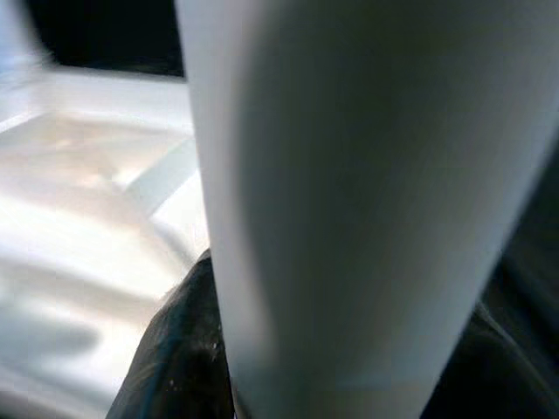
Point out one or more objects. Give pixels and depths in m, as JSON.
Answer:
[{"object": "leg", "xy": [349, 175], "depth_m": 0.058}]

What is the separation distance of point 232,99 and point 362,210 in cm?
4.1

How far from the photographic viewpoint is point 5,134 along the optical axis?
0.315 metres

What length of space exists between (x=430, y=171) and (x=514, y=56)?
0.072 feet

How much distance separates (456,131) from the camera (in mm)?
56

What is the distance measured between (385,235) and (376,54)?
0.029 m

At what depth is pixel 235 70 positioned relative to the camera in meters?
0.061

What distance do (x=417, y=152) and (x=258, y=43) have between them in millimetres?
30

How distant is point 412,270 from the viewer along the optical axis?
0.209ft

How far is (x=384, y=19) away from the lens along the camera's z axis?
0.161ft

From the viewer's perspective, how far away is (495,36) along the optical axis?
0.169 ft

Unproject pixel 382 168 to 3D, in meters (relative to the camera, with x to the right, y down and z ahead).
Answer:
(0.016, -0.006, 0.057)

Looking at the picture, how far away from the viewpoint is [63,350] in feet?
0.509

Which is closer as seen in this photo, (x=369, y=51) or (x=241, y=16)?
(x=369, y=51)

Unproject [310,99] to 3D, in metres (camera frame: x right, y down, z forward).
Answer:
(0.005, -0.016, 0.055)

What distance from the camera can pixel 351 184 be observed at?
5.8 cm
